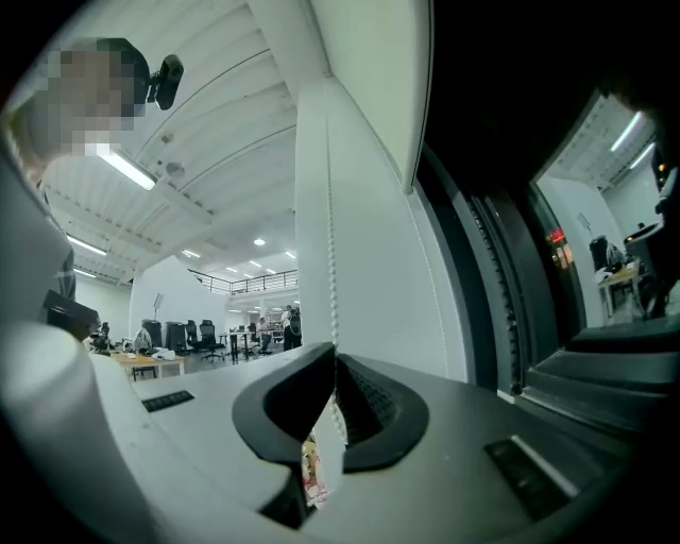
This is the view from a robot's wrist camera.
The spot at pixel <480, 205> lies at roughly 0.17 m from the camera.
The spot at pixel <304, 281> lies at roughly 0.27 m from the camera.
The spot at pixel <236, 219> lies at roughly 1.93 m from the camera.
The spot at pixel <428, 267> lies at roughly 0.22 m from the camera.
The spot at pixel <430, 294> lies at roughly 0.21 m from the camera.
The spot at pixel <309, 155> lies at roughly 0.36 m from the camera.
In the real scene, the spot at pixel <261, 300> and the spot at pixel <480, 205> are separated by 4.67 m, point to point.
